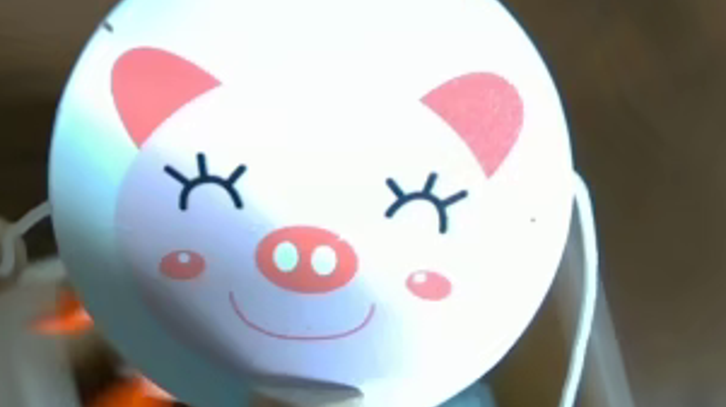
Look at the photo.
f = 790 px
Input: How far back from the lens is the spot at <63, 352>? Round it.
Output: Maybe 25 cm.
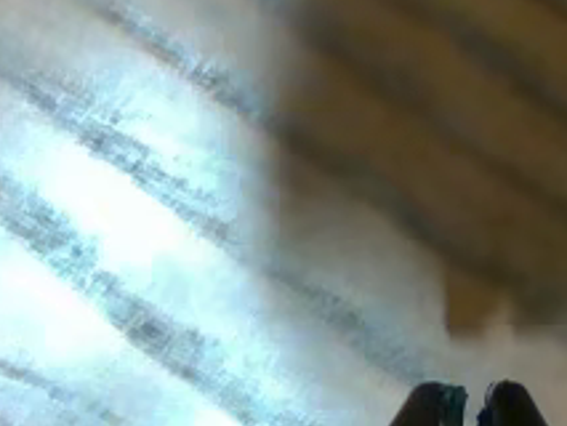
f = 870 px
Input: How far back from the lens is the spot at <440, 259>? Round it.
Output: Maybe 10 cm.
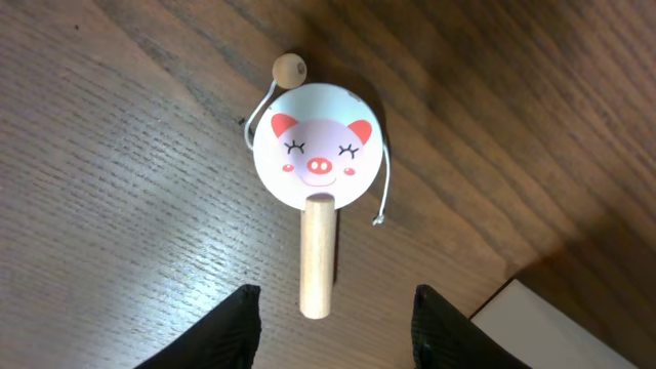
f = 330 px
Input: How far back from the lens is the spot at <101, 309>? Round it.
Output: Maybe 16 cm.
